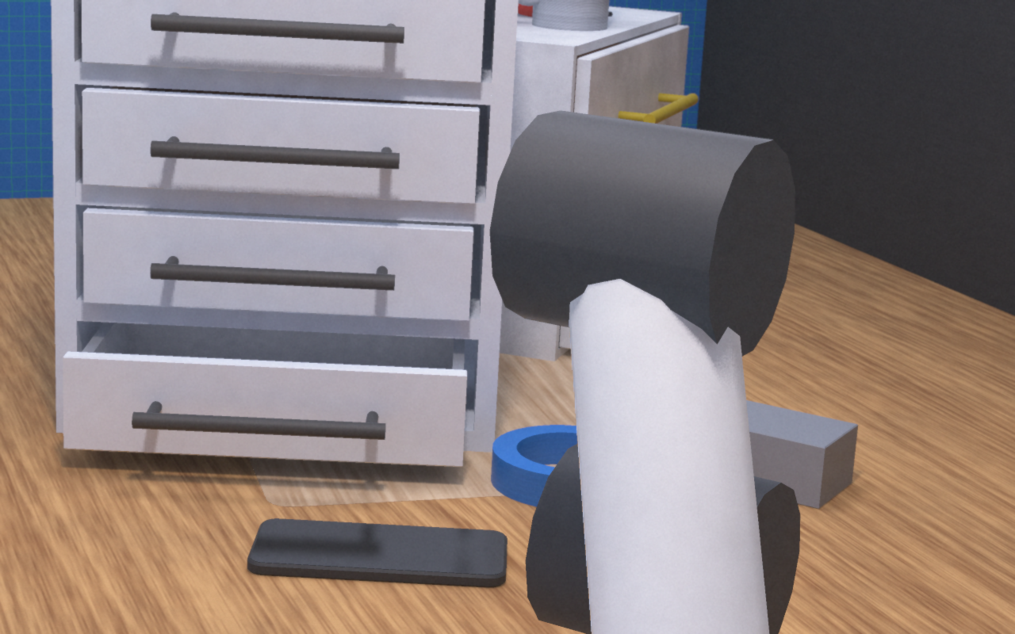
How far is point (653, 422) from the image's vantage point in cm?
71.1

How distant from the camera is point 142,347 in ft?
4.648

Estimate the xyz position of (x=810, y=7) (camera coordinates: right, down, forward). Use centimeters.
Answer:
(34.9, -35.6, 211.4)

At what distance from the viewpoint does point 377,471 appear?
4.198 feet

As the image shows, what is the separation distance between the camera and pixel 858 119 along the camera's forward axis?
2.036m

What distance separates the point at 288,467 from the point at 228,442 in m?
0.054

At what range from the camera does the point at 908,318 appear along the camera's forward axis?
177.1cm

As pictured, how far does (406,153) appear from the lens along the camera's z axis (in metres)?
1.262

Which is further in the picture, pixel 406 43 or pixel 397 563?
pixel 406 43

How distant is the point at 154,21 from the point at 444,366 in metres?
0.370

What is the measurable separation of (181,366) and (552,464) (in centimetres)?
27.4

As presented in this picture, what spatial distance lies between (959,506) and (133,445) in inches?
22.38

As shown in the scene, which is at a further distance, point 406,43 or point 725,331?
point 406,43

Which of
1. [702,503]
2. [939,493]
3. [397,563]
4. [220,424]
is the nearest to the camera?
[702,503]

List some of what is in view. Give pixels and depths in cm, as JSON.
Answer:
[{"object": "phone", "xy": [379, 553], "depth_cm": 111.9}]

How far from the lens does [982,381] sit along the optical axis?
1.575 metres

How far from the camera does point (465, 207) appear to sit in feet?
4.215

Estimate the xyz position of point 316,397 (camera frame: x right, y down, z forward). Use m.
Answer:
(-0.128, 0.054, 1.236)
